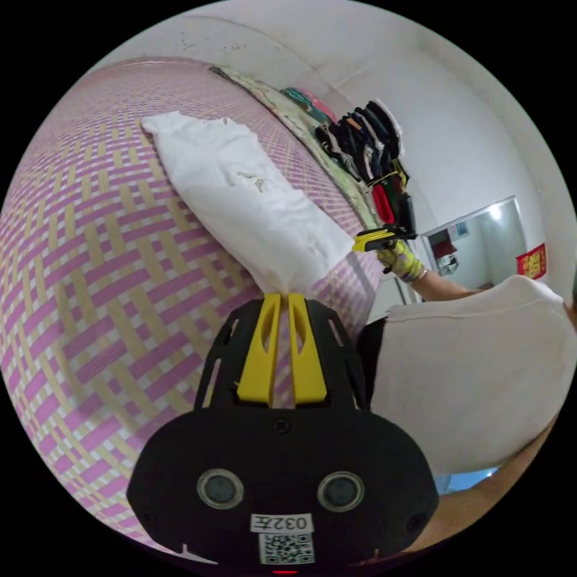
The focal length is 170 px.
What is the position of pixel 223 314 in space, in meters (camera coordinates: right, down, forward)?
(-0.076, 0.024, 0.186)

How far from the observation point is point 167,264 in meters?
0.156

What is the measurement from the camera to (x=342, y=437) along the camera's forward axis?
4.1 centimetres

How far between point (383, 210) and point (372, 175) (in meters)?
0.424

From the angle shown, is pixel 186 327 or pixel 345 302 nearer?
pixel 186 327

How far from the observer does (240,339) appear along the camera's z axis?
0.083 meters

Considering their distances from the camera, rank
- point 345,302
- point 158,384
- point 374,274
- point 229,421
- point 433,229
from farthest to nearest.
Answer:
point 433,229, point 374,274, point 345,302, point 158,384, point 229,421

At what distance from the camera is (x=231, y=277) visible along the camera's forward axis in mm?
208

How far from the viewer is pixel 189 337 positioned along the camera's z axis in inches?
5.99

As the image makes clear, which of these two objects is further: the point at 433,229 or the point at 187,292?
the point at 433,229

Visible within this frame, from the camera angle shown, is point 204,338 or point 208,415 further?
point 204,338

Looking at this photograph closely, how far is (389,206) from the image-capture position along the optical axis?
68.1 cm

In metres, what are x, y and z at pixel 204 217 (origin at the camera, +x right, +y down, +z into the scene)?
(-0.104, -0.094, 0.179)

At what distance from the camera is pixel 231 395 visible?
0.060 m

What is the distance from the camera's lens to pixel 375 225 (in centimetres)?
73.4

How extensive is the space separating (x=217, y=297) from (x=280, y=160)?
1.531 ft

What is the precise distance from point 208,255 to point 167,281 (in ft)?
0.201

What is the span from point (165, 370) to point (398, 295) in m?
2.060

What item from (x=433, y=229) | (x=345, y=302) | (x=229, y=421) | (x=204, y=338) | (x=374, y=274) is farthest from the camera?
(x=433, y=229)

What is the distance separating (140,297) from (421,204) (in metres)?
2.315

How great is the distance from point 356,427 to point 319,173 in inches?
31.20

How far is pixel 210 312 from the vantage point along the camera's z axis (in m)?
0.176

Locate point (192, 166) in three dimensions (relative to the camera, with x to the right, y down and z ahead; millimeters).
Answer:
(-153, -200, 191)
